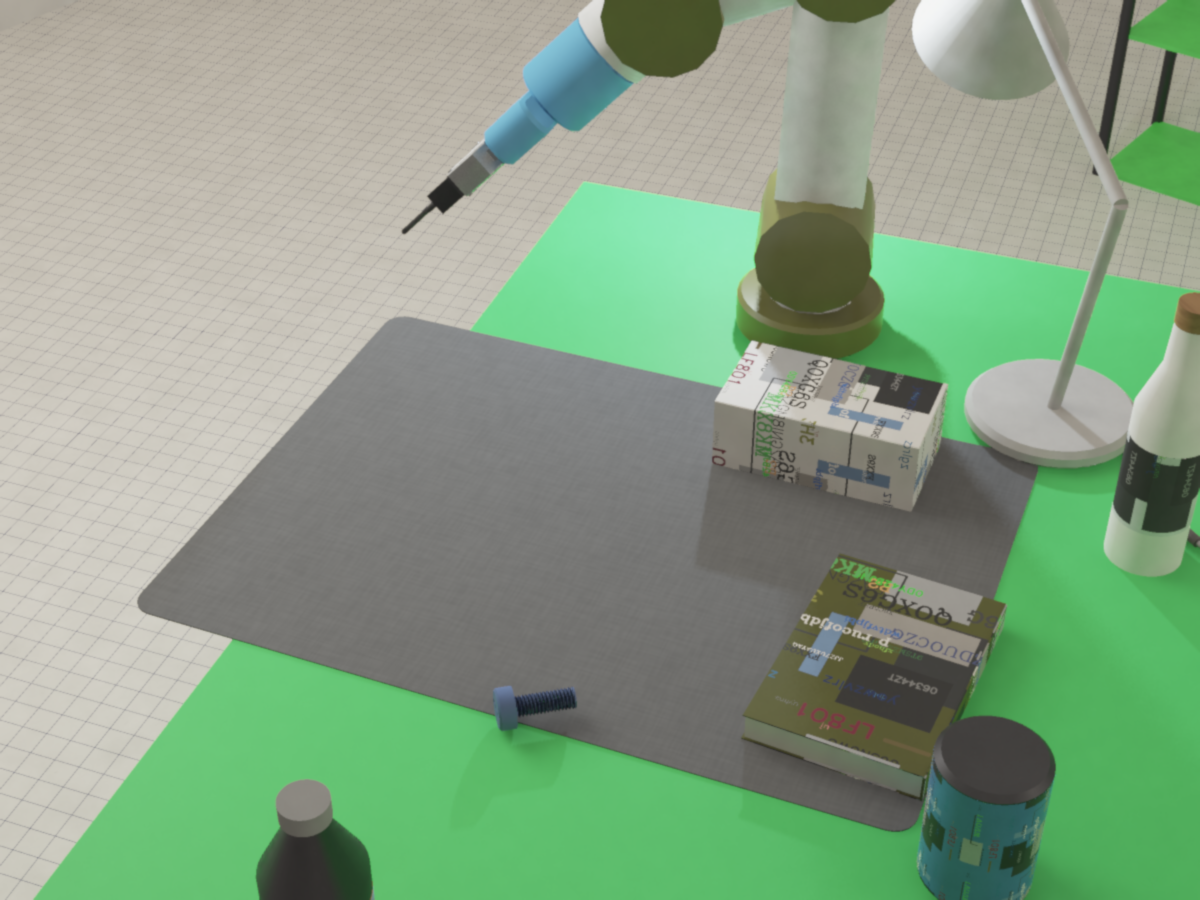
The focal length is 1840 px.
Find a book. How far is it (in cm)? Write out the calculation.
Location: (875, 674)
Opposite edges: (787, 641), (967, 703)
Apparent size = √((967 − 787)² + (703 − 641)²) = 190 px
True size ≈ 13.5 cm
Depth = focal length × true size / apparent size = 1840 × 13.5 / 190 = 130.7 cm
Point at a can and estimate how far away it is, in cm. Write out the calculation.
Location: (985, 810)
Opposite edges: (926, 801), (1045, 820)
Apparent size = √((1045 − 926)² + (820 − 801)²) = 121 px
True size ≈ 7.2 cm
Depth = focal length × true size / apparent size = 1840 × 7.2 / 121 = 109.5 cm
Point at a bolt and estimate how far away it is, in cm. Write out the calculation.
Location: (528, 704)
Opposite edges: (494, 710), (575, 696)
Apparent size = √((575 − 494)² + (710 − 696)²) = 82 px
True size ≈ 5.9 cm
Depth = focal length × true size / apparent size = 1840 × 5.9 / 82 = 132.4 cm
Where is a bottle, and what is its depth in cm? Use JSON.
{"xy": [1161, 458], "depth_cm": 135.8}
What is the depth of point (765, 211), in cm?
163.2
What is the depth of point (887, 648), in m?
1.324
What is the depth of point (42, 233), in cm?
307.3
